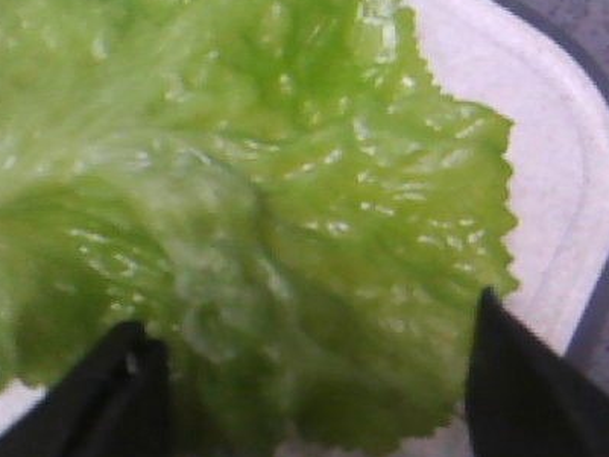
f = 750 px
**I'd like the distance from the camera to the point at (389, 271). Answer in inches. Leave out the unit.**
5.2

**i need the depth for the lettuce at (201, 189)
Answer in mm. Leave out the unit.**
125

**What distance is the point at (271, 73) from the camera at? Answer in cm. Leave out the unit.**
14.2

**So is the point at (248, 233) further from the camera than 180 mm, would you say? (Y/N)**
N

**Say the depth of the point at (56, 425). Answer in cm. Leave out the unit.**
8.5

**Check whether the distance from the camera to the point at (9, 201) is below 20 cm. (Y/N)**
Y

